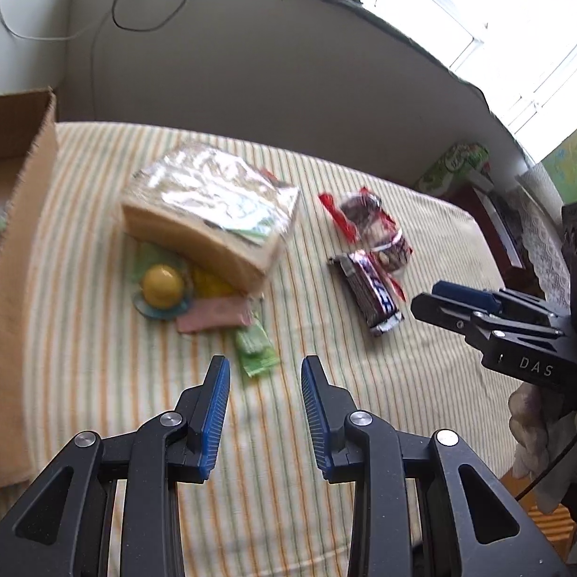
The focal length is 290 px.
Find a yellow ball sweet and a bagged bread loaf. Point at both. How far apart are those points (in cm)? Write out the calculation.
Yellow ball sweet: at (162, 283), depth: about 16.0 cm
Bagged bread loaf: at (199, 202), depth: about 16.5 cm
Offset in the image plane: about 5.3 cm
Depth offset = 16.5 - 16.0 = 0.5 cm
Straight-line distance = sqrt(offset in the image plane^2 + depth offset^2) = sqrt(5.3^2 + 0.5^2) = 5.3 cm
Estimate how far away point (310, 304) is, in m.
0.214
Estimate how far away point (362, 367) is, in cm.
20.7
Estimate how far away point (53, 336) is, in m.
0.135
